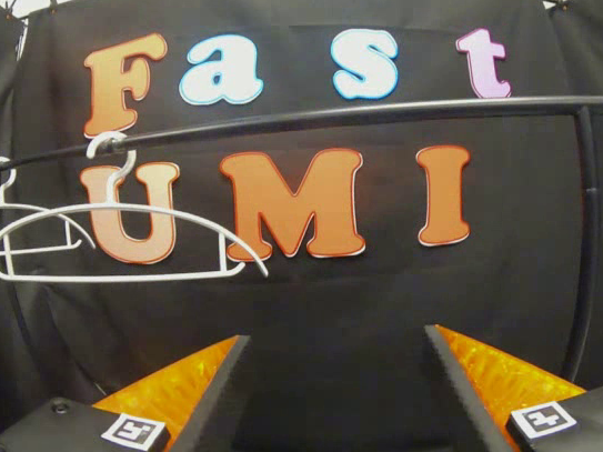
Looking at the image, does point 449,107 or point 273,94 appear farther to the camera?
point 273,94

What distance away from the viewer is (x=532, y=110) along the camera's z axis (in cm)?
23.6

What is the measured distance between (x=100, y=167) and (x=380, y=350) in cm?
100.9

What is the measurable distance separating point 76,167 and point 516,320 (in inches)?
57.98

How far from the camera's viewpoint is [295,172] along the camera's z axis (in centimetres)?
89.5

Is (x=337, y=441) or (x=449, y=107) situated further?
(x=337, y=441)

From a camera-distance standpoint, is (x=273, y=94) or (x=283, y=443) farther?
(x=283, y=443)

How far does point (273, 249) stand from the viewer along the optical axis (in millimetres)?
939

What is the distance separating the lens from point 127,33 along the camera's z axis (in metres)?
0.844

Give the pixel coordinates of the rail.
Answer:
(324, 116)

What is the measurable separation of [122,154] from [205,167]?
259 millimetres

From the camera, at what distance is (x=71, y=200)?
92.7 cm

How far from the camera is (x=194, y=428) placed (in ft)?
0.289

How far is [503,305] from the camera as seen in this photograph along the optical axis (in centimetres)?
96.0

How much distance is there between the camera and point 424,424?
3.457 feet

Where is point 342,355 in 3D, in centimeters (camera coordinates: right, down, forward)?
(11.5, 44.4, 99.7)

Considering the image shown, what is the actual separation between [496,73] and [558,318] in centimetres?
94.8

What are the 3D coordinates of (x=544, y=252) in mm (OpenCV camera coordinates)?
(754, 119, 926)
